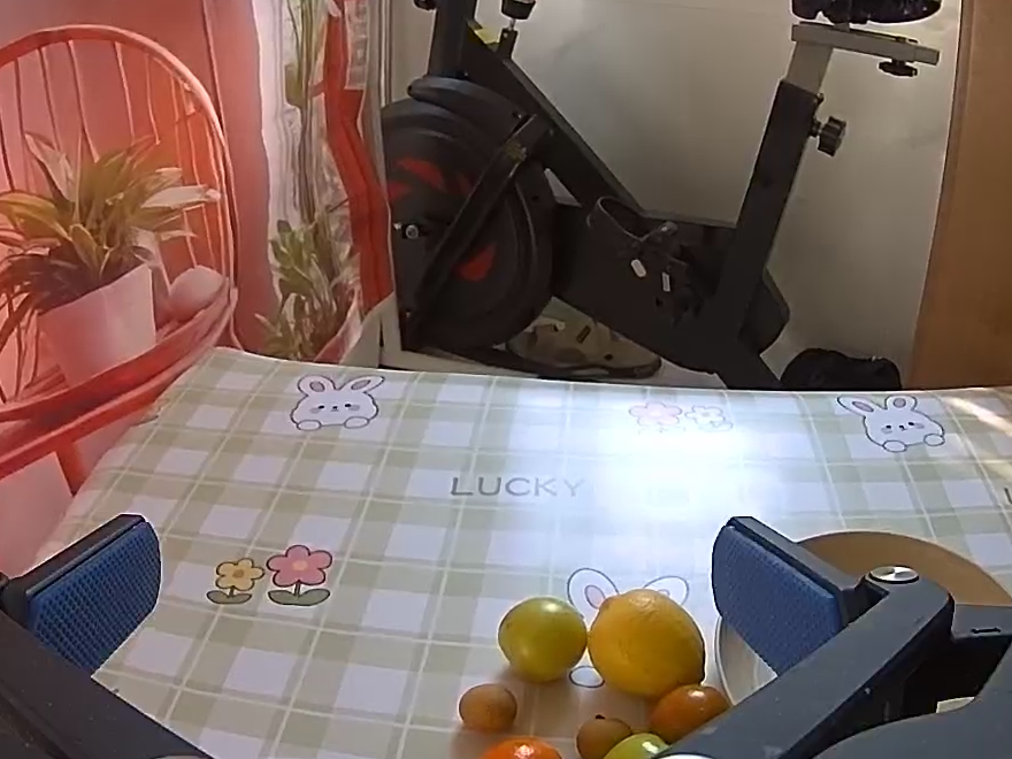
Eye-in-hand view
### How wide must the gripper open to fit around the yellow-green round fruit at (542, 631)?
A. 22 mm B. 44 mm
B. 44 mm

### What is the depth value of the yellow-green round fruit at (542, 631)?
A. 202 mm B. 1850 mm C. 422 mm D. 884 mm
C. 422 mm

